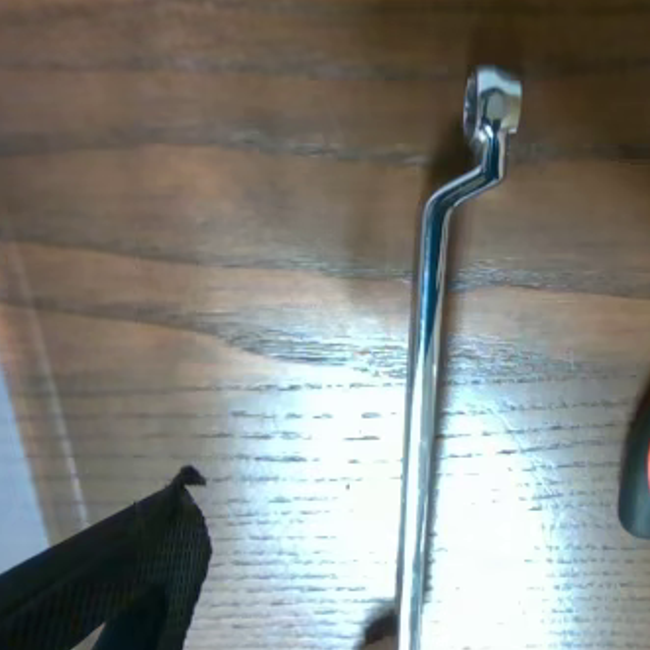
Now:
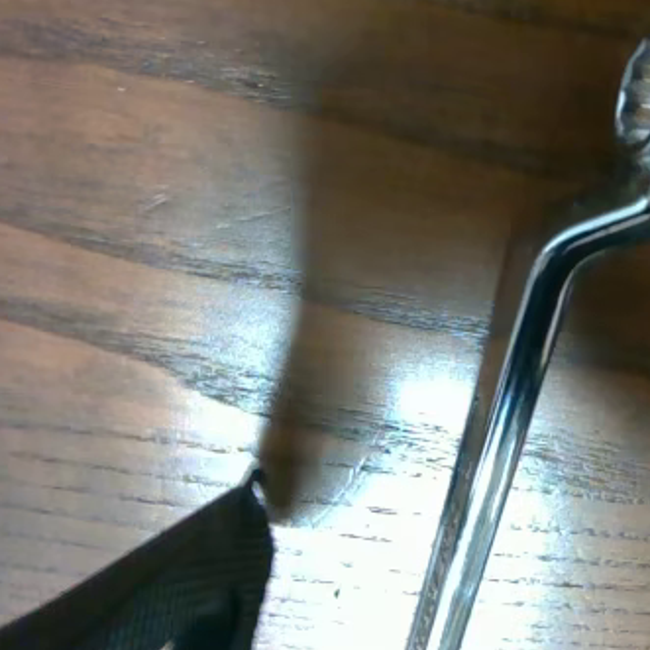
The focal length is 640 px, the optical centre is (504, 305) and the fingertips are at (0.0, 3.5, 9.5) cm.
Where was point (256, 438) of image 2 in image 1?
[277, 375]
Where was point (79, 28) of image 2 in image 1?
[144, 124]
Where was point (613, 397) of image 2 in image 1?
[508, 307]
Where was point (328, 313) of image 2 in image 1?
[316, 278]
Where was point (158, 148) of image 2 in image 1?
[196, 189]
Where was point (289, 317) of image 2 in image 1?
[291, 285]
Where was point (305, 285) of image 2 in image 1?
[299, 262]
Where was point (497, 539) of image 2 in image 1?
[450, 423]
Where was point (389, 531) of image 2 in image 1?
[376, 430]
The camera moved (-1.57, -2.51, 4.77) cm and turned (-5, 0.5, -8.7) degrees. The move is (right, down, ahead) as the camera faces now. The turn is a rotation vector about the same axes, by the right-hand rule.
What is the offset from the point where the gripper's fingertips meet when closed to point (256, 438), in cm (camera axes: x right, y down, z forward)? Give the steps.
Same point in image 1: (277, 375)
Lens distortion: small
Without the rotation = (277, 375) rotated by (5, -0.5, 8.7) degrees = (268, 284)
Shift in y = 284 - 438 = -154 px
Pixels from centre = 284 - 305 = -21 px
Depth = (focal length × move down - pixels from centre × move ahead) / shift = (640 × (-2.51) - (-21) × 4.77) / (-154) = (-1606.4 - (-100.17)) / (-154) = -1506.23 / (-154) = 9.8 cm
Right of the camera = (x - centre x) × depth / focal length = (256 - 504) × 9.8 / 640 = -3.8 cm
Down from the camera = (y - centre y) × depth / focal length = (438 - 305) × 9.8 / 640 = 2.0 cm
From the fingertips = (right, down, depth) - fingertips = (-3.8, 2.0, 9.8) - (0.0, 3.5, 9.5) = (-3.8, -1.5, 0.3) cm
Between the fingers? maybe
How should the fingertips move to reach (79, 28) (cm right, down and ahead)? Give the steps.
Same point in image 1: (144, 124)
Lens distortion: small
Without the rotation = (144, 124) rotated by (5, -0.5, 8.7) degrees = (162, 6)
Shift in x = 162 - 79 = 83 px
Pixels from centre = 162 - 504 = -342 px
Depth = (focal length × move right - pixels from centre × move ahead) / shift = (640 × (-1.57) - (-342) × 4.77) / 83 = (-1004.8 - (-1631.34)) / 83 = 626.54 / 83 = 7.5 cm
Right of the camera = (x - centre x) × depth / focal length = (79 - 504) × 7.5 / 640 = -5.0 cm
Down from the camera = (y - centre y) × depth / focal length = (28 - 305) × 7.5 / 640 = -3.2 cm
From the fingertips = (right, down, depth) - fingertips = (-5.0, -3.2, 7.5) - (0.0, 3.5, 9.5) = (-5.0, -6.7, -2.0) cm
Between the fingers? no
